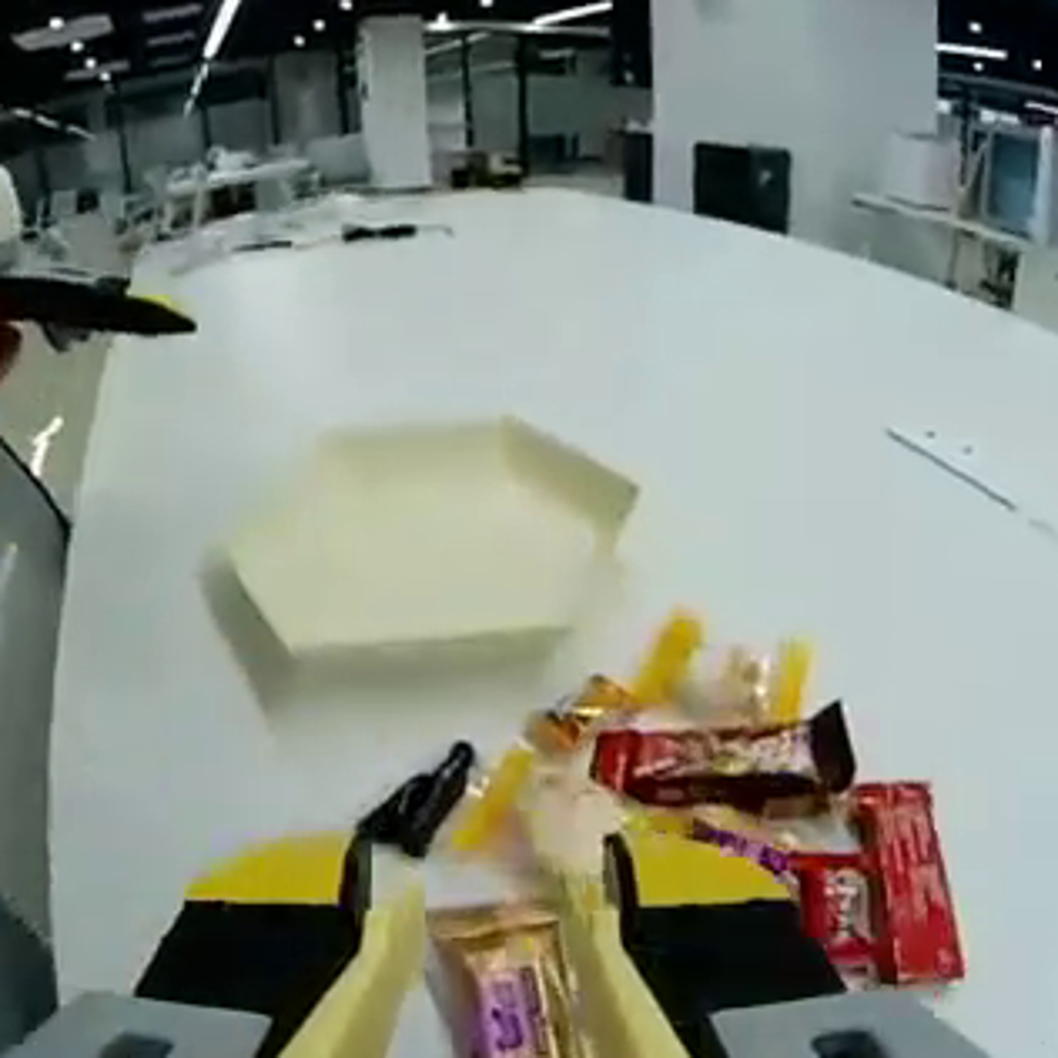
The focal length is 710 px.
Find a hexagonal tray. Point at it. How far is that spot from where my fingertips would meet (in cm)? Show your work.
Where the fingertips would meet: pixel (551, 815), depth: about 12.8 cm
Hexagonal tray: pixel (423, 534), depth: about 38.7 cm
Forward = object depth - fingertip depth = 38.7 - 12.8 = 25.9 cm
Right of the fingertips: about -4.9 cm
Down from the fingertips: about -5.1 cm
Straight-line distance = sqrt(forward^2 + right^2 + down^2) = sqrt(25.9^2 + (-4.9)^2 + (-5.1)^2) = 26.8 cm
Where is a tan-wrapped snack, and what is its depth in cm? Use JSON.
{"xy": [513, 1036], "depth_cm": 15.2}
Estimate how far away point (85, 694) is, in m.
0.291
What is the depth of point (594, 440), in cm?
48.5
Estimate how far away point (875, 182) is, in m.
2.521
